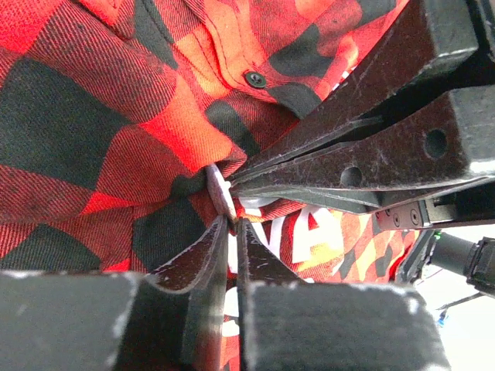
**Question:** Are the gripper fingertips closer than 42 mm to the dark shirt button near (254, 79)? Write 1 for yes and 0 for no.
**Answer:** 0

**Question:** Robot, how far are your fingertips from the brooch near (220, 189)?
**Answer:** 0.8 in

